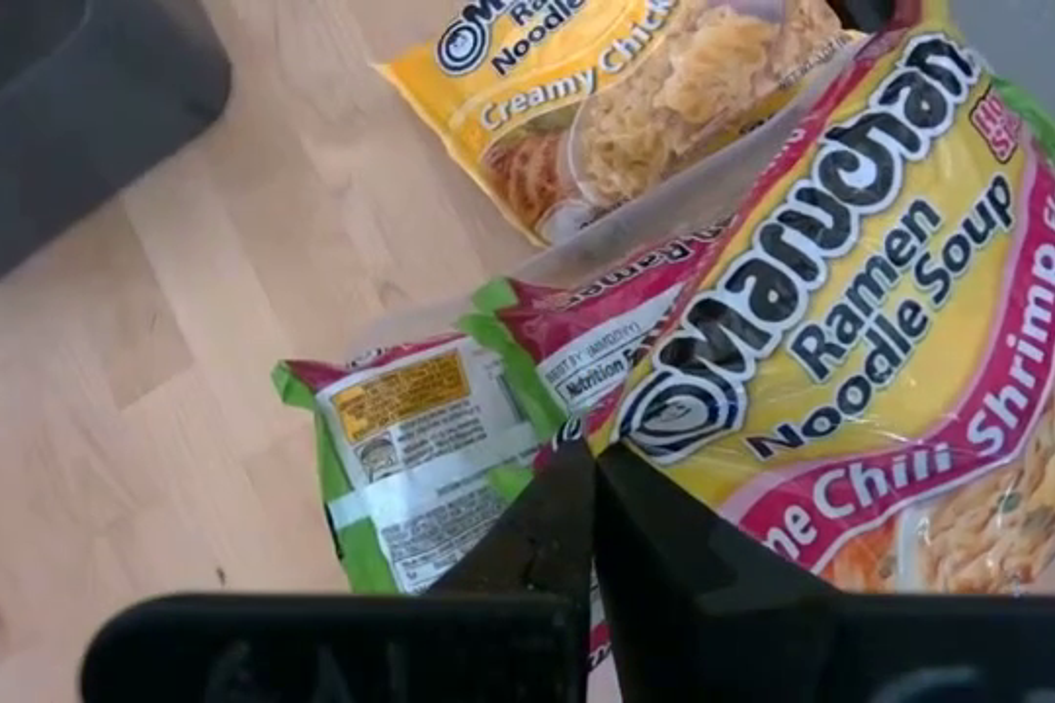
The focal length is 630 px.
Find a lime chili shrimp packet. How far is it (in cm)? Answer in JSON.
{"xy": [422, 420], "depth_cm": 16.9}
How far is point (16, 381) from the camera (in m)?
0.31
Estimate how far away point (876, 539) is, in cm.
11.1
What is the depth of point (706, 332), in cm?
10.3
